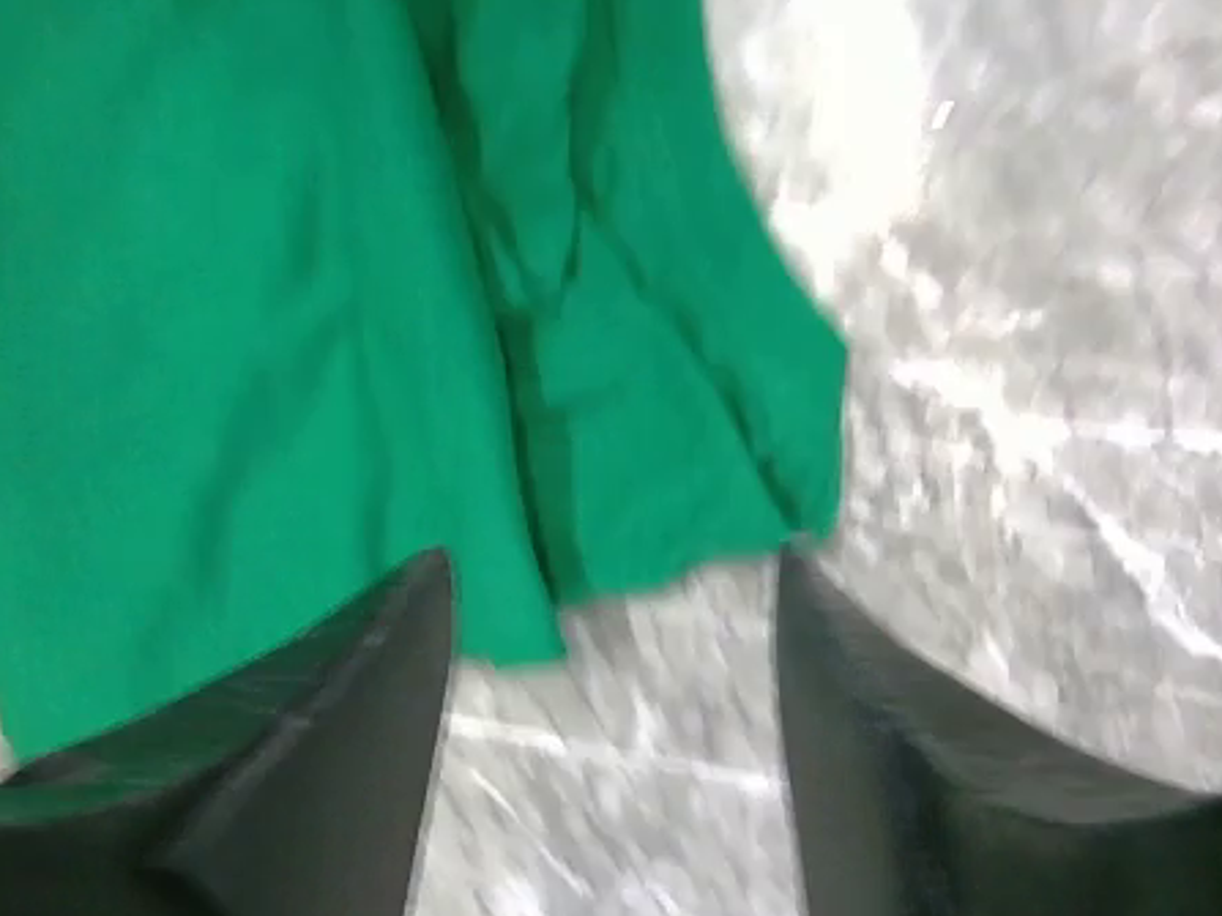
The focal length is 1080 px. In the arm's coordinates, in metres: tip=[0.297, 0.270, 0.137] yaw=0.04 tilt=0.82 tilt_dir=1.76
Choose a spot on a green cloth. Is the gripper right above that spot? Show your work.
Green cloth: at (272, 192)
Going straight down, the gripper lands at: (703, 491)
Error right in the image ~ -0.099 m
Error up in the image ~ 0.071 m
Image right, in the arm's axes = (cos(yaw), sin(yaw)) = (cos(0.04), sin(0.04)) = (0.999, 0.040)
Image up, in the arm's axes = (-sin(yaw), cos(yaw)) = (-0.040, 0.999)
Move = error right * image right + error up * image up = -0.099 * (0.999, 0.040) + 0.071 * (-0.040, 0.999) = (-0.102, 0.067) m
Target = tip + move = (0.297, 0.270) + (-0.102, 0.067) = (0.195, 0.337) m
Distance to move = sqrt((-0.102)**2 + 0.067**2) = 0.122 m
Lined up (within 0.02 m)? 0.122 >= 0.02, so no
